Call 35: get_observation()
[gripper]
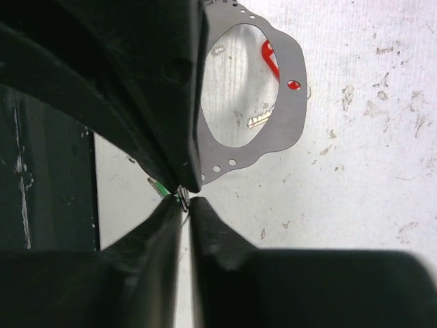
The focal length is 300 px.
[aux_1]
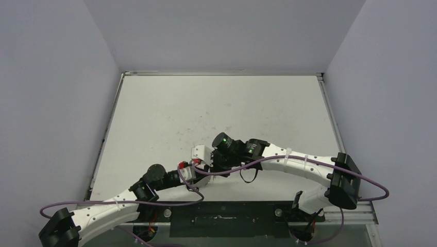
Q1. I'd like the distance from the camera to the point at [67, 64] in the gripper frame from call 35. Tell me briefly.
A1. Close to 0.063 m.

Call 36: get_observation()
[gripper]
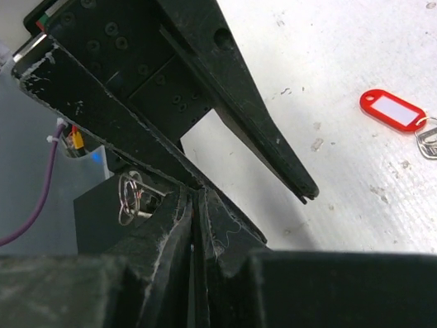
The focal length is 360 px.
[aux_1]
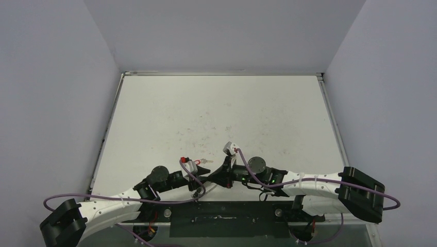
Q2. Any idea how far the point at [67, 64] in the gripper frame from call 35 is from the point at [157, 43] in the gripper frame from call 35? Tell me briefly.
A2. Looks like 0.021 m.

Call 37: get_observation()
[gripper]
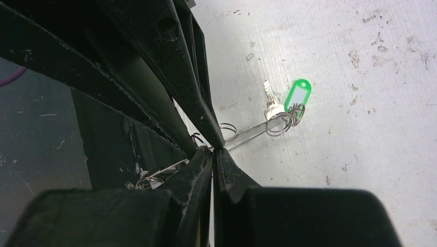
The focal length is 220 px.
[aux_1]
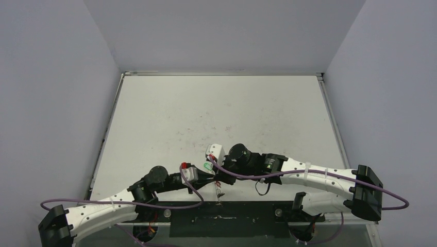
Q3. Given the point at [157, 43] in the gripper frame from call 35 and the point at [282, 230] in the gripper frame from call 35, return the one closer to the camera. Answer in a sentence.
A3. The point at [157, 43] in the gripper frame from call 35 is nearer.

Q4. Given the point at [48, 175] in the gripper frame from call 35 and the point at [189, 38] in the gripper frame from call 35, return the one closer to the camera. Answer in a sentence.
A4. That would be the point at [189, 38] in the gripper frame from call 35.

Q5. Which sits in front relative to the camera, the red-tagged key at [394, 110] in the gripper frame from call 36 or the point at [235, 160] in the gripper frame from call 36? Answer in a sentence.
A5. The red-tagged key at [394, 110] in the gripper frame from call 36 is nearer.

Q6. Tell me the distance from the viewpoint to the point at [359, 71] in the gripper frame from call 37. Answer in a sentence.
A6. The point at [359, 71] in the gripper frame from call 37 sits about 0.262 m away.

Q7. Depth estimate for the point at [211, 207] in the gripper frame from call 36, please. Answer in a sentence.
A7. That's 0.115 m.

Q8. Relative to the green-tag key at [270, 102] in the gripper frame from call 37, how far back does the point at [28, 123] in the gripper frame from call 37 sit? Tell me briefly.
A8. Estimated 0.043 m.

